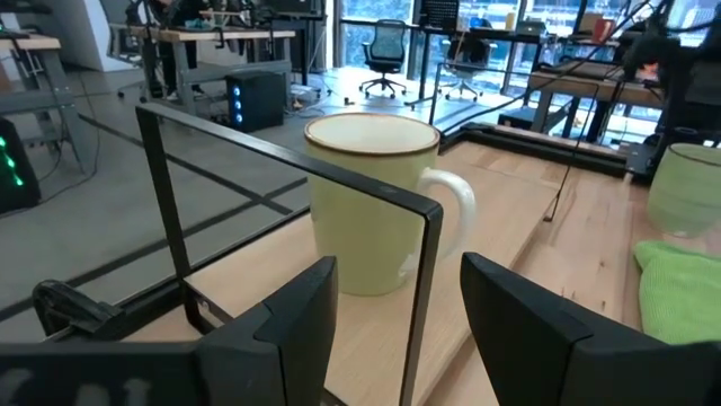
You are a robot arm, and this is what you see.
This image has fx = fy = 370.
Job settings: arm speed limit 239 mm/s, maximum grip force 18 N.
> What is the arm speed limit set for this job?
239 mm/s
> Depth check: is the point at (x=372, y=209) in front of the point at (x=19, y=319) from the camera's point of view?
yes
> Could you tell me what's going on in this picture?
A gripper's dark jaws are open around a pale yellow-green mug on a wooden surface with a black metal frame, in an office-like room with desks and chairs.
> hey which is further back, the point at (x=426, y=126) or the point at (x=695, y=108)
The point at (x=695, y=108) is farther.
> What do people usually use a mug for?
Drinking hot beverages like coffee or tea.
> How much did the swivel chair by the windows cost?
The photo can't tell me its price.
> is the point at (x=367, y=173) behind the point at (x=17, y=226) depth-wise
no
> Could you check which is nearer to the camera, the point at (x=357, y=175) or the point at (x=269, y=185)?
The point at (x=357, y=175) is nearer the lens.
